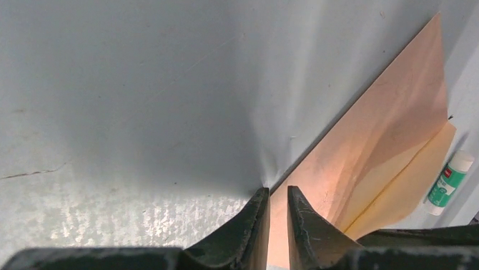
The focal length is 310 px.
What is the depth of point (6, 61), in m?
0.067
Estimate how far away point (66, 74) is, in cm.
7.5
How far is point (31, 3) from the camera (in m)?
0.064
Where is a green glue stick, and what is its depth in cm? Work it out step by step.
Position in the image: (456, 169)
Endpoints: (429, 212), (467, 152)
Apparent size = √((467 − 429)² + (212 − 152)²) = 71 px
Physical size ≈ 7.5 cm
Distance from the camera = focal length × physical size / apparent size = 310 × 7.5 / 71 = 32.7 cm
